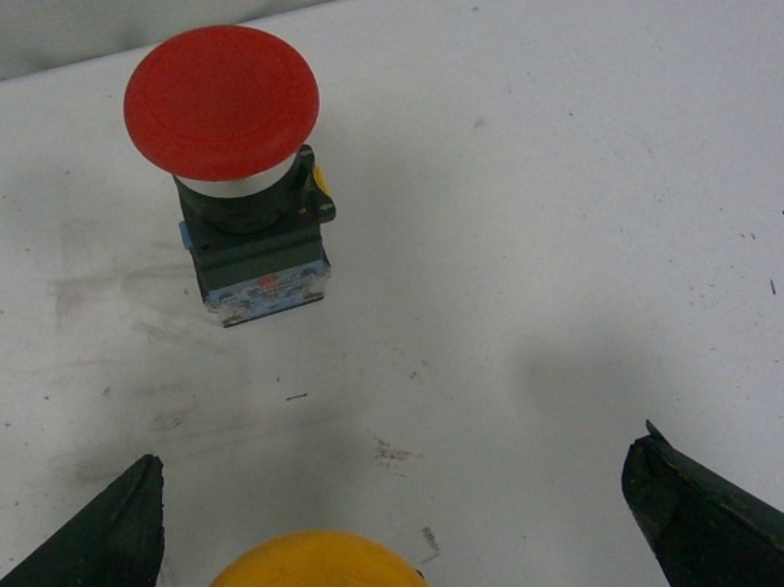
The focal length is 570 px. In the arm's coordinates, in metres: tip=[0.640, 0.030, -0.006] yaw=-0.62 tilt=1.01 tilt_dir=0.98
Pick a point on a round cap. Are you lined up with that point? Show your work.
Round cap: pixel (221, 99)
Going straight down, the gripper lands at: (362, 513)
Gap right in the picture ≈ -0.029 m
Gap up in the picture ≈ 0.063 m
Picture right, in the arm's axes = (cos(yaw), sin(yaw)) = (cos(-0.62), sin(-0.62)) = (0.814, -0.581)
Picture up, in the arm's axes = (-sin(yaw), cos(yaw)) = (0.581, 0.814)
Move = gap right · picture right + gap up · picture up = -0.029 · (0.814, -0.581) + 0.063 · (0.581, 0.814) = (0.013, 0.068) m
Target = tip + move = (0.640, 0.030) + (0.013, 0.068) = (0.653, 0.098) m
Length of the move = √(0.013² + 0.068²) = 0.069 m
Lined up (within 0.02 m)? 0.069 ≥ 0.02, so no
